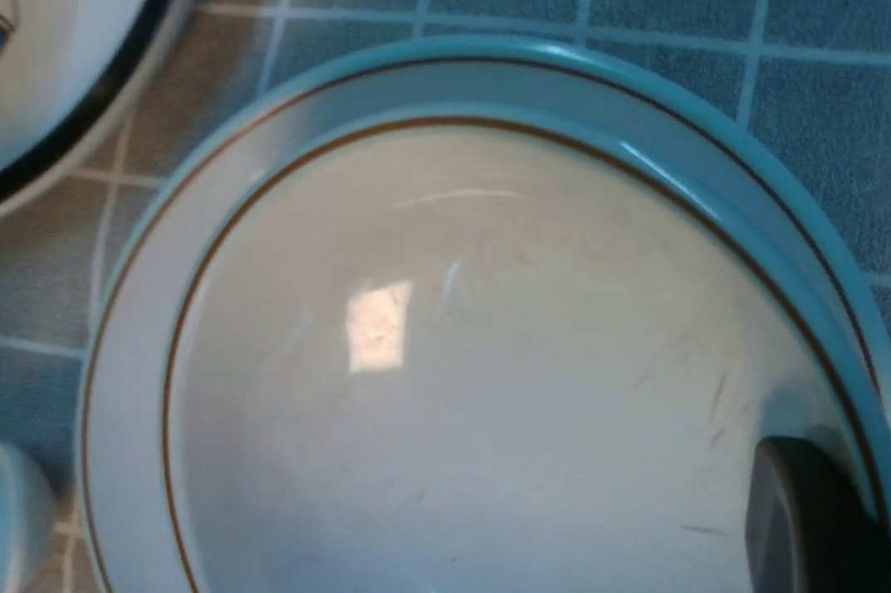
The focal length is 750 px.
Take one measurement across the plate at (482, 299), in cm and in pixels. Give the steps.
Real size ≈ 16.4 cm
Opposite edges: (104, 318), (849, 315)
Apparent size = √((849 − 104)² + (318 − 315)²) = 745 px
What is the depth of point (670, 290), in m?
0.123
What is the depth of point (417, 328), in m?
0.143
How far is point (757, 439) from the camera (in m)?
0.122
